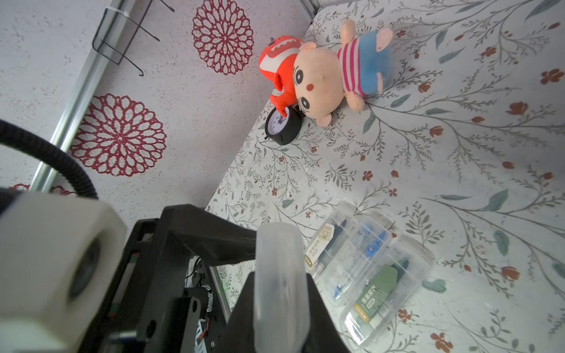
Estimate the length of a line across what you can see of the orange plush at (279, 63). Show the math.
Real size ≈ 17.4 cm
Edges: (275, 106), (283, 36)
Apparent size = √((283 - 275)² + (106 - 36)²) = 70 px
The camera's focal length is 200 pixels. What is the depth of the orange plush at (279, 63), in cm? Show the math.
Distance = focal length × real size / apparent size = 200 × 17.4 / 70 = 49.7 cm
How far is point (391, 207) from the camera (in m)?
0.284
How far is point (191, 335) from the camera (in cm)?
10.7
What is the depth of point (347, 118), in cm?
38.4
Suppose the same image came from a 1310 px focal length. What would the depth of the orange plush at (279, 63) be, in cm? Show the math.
Distance = focal length × real size / apparent size = 1310 × 17.4 / 70 = 325.6 cm
